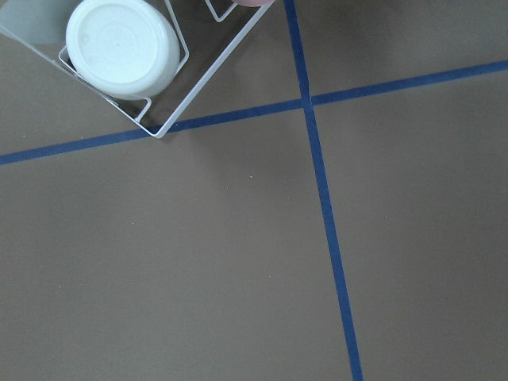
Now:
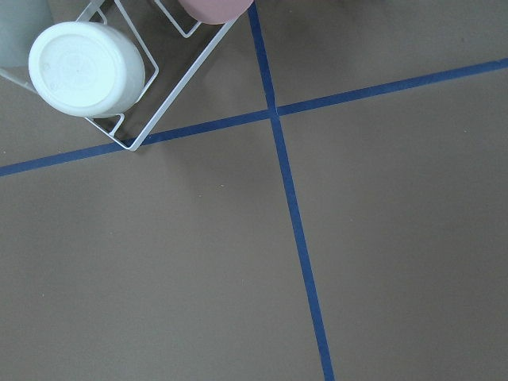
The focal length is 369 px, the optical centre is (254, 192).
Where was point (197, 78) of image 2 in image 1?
[228, 65]
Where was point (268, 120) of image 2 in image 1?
[301, 109]
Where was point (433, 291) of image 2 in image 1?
[470, 294]
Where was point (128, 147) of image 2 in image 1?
[154, 134]
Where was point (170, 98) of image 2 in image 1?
[199, 84]
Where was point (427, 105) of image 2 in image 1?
[469, 98]
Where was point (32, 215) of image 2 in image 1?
[51, 202]
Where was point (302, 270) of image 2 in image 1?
[333, 268]
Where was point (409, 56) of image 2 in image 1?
[451, 47]
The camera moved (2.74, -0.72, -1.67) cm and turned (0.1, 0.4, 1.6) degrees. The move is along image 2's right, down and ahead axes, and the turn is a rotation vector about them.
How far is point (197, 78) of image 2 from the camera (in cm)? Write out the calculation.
Match in image 1: (228, 65)
Lens distortion: small
Without the rotation = (228, 65) rotated by (-0.1, -0.4, -1.6) degrees = (222, 66)
Disparity in x = 222 - 197 = 25 px
Pixels from centre = 222 - 254 = -32 px
Depth = (focal length · move right - pixels from centre · move ahead) / disparity = (369 · 2.74 - (-32) · (-1.67)) / 25 = (1011.06 - 53.44) / 25 = 957.62 / 25 = 38.3 cm
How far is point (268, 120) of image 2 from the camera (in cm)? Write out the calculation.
Match in image 1: (301, 109)
Lens distortion: small
Without the rotation = (301, 109) rotated by (-0.1, -0.4, -1.6) degrees = (296, 109)
Disparity in x = 296 - 268 = 28 px
Pixels from centre = 296 - 254 = 42 px
Depth = (focal length · move right - pixels from centre · move ahead) / disparity = (369 · 2.74 - 42 · (-1.67)) / 28 = (1011.06 - (-70.14)) / 28 = 1081.2 / 28 = 38.6 cm
